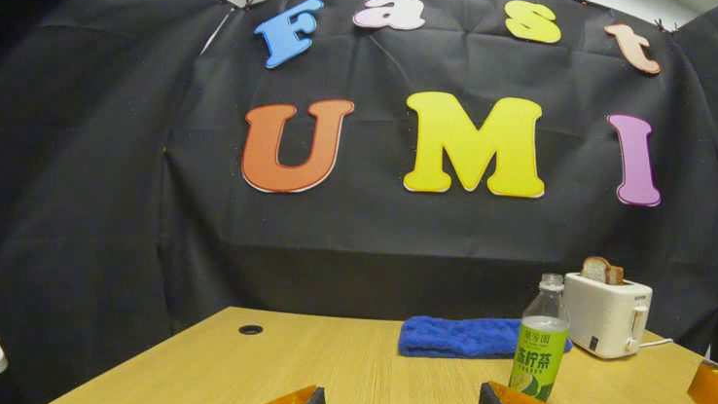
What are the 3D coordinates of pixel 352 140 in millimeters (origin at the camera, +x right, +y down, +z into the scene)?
(-18, -171, 749)

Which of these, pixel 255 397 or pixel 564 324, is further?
pixel 255 397

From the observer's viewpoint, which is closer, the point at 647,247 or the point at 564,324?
the point at 564,324

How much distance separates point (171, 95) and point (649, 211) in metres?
1.40

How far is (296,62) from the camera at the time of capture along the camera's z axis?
829mm

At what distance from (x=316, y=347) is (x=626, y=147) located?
35.93 inches

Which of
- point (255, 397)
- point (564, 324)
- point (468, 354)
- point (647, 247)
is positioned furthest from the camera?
point (647, 247)

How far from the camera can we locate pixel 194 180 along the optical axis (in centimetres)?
78.0

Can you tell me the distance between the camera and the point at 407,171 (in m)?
0.71

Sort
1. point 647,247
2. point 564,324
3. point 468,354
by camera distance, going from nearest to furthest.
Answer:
point 564,324 < point 468,354 < point 647,247

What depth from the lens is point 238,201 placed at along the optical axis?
0.77m

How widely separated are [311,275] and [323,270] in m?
0.03

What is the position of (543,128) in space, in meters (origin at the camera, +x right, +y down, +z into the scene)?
(0.438, -0.232, 0.656)

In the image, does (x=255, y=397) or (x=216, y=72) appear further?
(x=216, y=72)

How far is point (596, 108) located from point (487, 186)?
17.13 inches

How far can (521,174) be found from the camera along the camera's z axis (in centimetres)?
64.9

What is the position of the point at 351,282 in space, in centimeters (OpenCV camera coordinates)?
(-1.9, 20.5, 67.7)

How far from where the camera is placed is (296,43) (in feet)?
2.76

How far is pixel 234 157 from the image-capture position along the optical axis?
0.80 m

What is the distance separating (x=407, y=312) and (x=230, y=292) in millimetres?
462

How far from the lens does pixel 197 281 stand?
0.76m

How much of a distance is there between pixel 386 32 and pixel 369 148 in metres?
0.44

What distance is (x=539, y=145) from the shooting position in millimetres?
651
